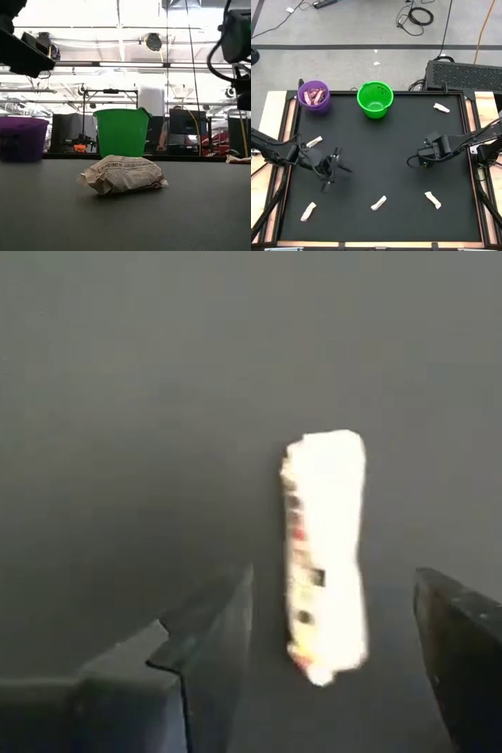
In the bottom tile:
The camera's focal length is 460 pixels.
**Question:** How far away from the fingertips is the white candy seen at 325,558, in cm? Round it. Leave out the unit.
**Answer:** 4

